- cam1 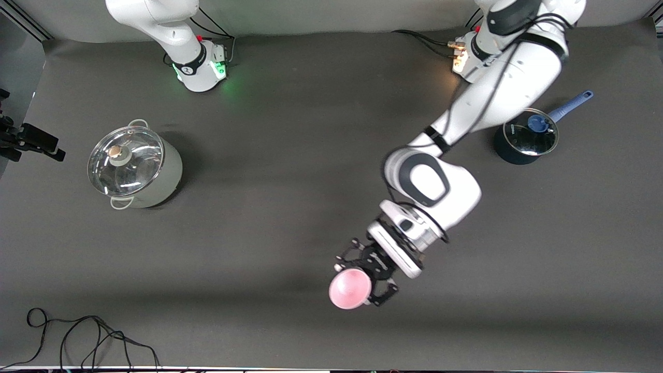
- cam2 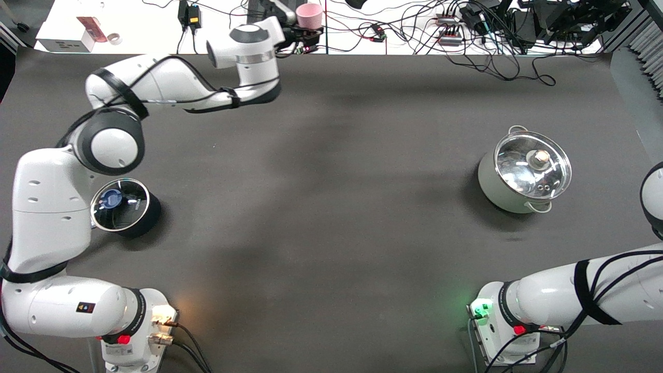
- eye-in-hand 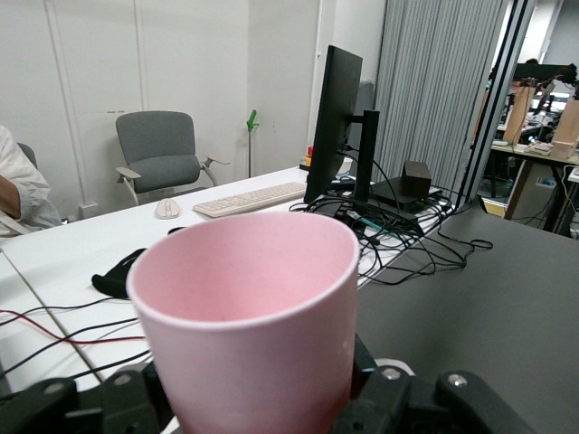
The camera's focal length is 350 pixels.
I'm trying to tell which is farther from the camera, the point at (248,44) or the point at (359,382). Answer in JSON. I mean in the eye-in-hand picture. {"answer": "point at (248,44)"}
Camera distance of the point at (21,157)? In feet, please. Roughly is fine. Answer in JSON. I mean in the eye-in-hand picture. {"answer_ft": 3}
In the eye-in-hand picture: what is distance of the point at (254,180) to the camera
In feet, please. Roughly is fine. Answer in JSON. {"answer_ft": 5}
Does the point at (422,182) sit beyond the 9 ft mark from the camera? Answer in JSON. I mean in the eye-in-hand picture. {"answer": false}
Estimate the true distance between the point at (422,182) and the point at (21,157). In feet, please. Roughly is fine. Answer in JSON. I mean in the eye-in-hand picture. {"answer_ft": 4}
